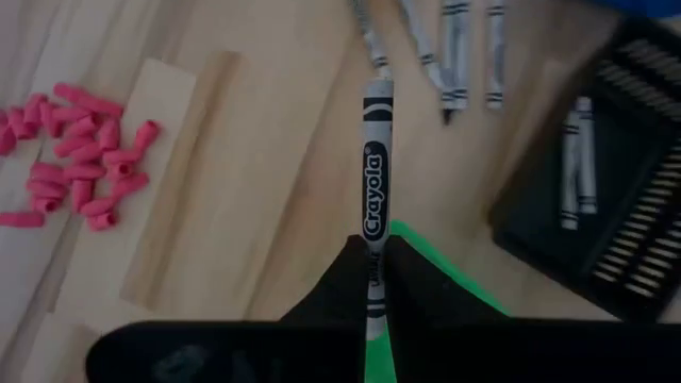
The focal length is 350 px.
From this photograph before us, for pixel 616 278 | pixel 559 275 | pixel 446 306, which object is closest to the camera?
pixel 446 306

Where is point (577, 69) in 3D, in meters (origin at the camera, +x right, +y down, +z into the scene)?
(0.171, -0.091, 0.249)

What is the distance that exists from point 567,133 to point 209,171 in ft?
0.852

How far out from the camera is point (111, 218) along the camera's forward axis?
0.807ft

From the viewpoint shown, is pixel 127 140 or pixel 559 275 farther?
pixel 127 140

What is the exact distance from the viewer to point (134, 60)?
25.0cm

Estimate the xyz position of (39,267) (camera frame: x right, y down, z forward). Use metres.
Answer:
(-0.226, 0.054, 0.254)

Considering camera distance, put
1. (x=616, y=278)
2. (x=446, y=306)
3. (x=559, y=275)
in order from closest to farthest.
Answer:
(x=446, y=306), (x=559, y=275), (x=616, y=278)

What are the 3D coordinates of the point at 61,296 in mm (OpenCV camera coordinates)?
(-211, 76, 255)

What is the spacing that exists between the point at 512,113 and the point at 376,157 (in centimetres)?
19.8

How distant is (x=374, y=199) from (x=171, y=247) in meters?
0.210

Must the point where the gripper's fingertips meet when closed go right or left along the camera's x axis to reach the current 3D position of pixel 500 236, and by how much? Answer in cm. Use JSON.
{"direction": "right", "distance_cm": 8.4}

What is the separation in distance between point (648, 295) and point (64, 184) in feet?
1.302

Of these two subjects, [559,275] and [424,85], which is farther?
[424,85]

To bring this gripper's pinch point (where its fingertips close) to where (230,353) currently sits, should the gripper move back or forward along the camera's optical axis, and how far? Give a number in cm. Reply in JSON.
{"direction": "back", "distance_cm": 7.5}

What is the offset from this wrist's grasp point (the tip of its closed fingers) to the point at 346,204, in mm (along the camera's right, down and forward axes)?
(-8, -12, 143)

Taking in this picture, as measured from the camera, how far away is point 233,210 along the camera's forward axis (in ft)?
0.830

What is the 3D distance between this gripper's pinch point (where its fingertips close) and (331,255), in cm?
14.8

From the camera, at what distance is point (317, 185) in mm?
252

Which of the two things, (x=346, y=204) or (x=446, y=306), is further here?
(x=346, y=204)

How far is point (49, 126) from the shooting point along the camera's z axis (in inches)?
9.51

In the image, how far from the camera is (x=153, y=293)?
25.5 centimetres

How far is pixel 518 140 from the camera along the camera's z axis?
0.250 meters

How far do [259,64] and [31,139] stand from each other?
0.579 ft

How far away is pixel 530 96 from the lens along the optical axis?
0.250m

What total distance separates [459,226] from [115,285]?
0.849ft

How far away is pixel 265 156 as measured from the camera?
9.91 inches
